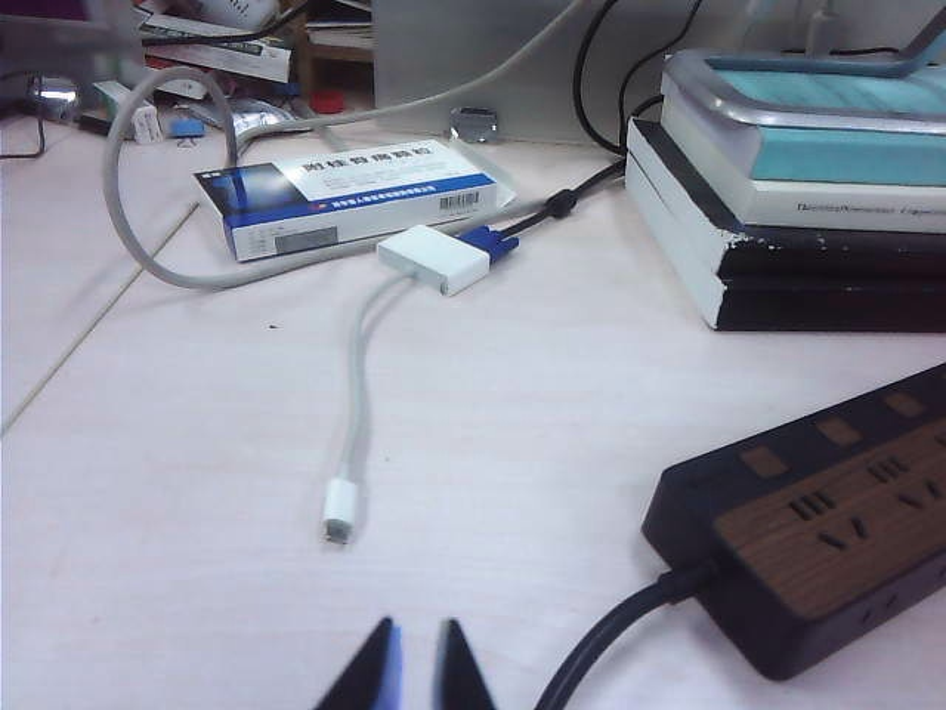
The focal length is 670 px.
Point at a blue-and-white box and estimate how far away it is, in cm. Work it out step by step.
Position in the image: (348, 188)
Edge pixels: (214, 219), (493, 173)
Size in pixels = sqrt((493 - 214)^2 + (219 - 173)^2) = 283 px
Real size ≈ 19.8 cm
Distance = focal length * real size / size in pixels = 670 * 19.8 / 283 = 46.9 cm
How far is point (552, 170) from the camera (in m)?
0.567
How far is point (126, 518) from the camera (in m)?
0.255
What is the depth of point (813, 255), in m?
0.374
